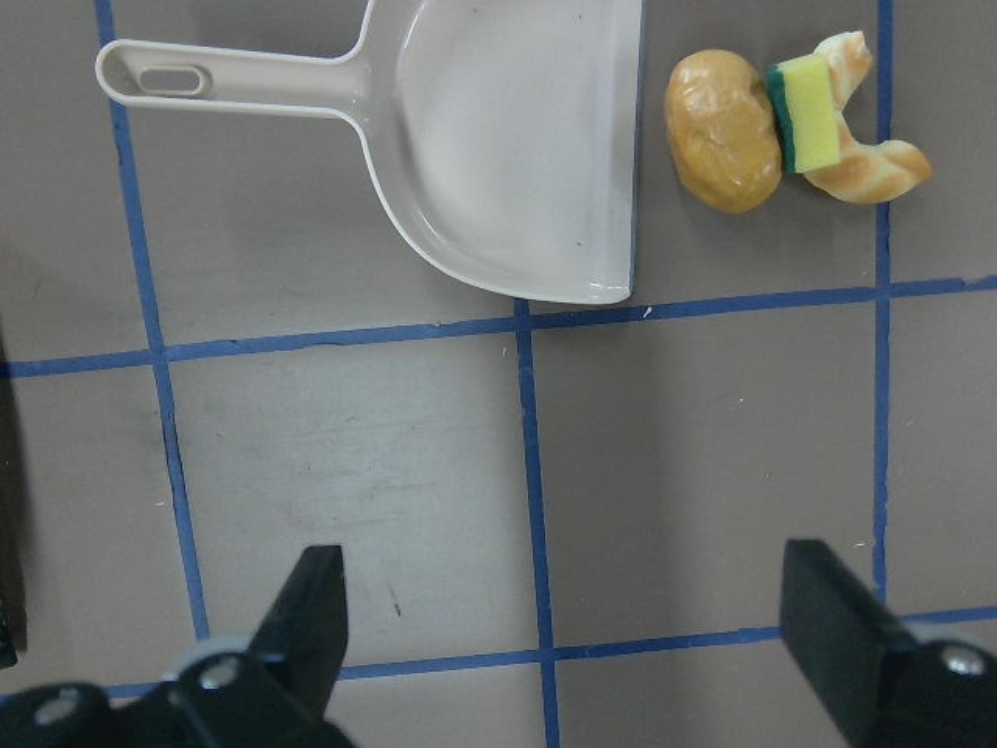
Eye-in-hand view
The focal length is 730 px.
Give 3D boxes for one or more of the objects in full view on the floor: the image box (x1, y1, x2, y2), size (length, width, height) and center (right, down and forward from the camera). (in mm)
- curved bread croissant: [804, 31, 933, 204], [101, 63, 36], [209, -146, 440] mm

